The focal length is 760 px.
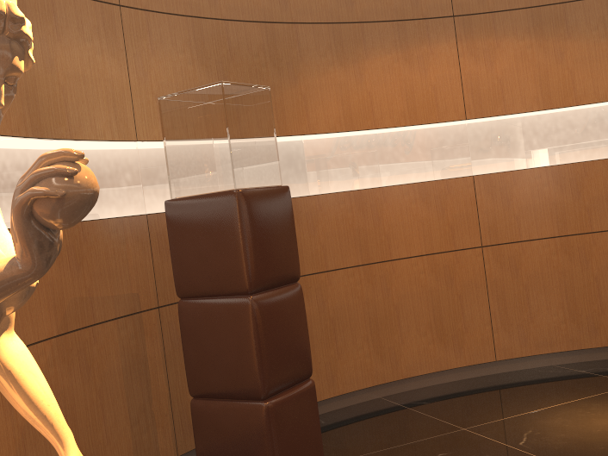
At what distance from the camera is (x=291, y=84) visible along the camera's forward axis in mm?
5028

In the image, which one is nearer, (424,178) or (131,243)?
(131,243)

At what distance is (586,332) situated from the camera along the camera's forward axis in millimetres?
5657

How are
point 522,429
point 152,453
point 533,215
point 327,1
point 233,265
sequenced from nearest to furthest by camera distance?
1. point 233,265
2. point 152,453
3. point 522,429
4. point 327,1
5. point 533,215

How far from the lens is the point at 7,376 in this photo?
143cm

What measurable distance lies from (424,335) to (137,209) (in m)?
2.37

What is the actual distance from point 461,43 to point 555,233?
5.01 feet

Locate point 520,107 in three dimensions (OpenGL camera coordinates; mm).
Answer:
(1558, 870, -5601)

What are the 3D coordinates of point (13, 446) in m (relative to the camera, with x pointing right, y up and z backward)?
(-1.19, -0.90, -3.08)

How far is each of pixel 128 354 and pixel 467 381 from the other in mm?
2654

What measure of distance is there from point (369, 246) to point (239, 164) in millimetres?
1951

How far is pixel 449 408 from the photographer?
491cm

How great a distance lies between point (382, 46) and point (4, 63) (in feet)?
14.4

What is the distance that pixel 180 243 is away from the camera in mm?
3637

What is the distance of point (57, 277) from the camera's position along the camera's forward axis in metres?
3.50

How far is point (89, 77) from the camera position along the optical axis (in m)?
3.87

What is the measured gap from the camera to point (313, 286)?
5051 millimetres

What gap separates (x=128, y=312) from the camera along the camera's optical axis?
13.0 ft

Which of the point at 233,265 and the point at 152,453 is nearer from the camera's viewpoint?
the point at 233,265

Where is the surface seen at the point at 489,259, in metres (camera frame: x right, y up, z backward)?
(1.33, -0.23, -5.58)

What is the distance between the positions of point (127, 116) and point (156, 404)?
61.4 inches

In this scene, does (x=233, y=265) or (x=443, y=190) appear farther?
(x=443, y=190)

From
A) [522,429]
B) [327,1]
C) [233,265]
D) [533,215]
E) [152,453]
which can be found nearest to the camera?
[233,265]
